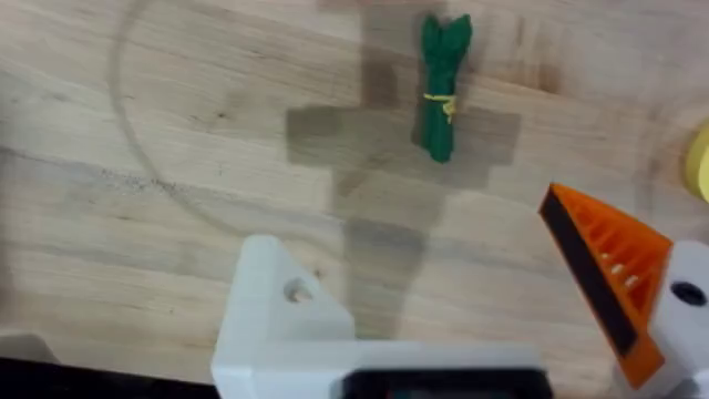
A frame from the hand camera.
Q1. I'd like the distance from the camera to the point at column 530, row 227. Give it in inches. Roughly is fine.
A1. It's 14 in away.

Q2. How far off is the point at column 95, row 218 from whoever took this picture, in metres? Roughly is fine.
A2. Depth: 0.34 m.

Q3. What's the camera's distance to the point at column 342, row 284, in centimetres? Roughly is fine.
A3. 36 cm, roughly.

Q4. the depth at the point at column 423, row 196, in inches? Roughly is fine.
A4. It's 14 in away.

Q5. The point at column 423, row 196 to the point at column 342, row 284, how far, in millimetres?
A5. My estimate is 107 mm.

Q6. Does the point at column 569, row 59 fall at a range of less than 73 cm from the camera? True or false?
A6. true

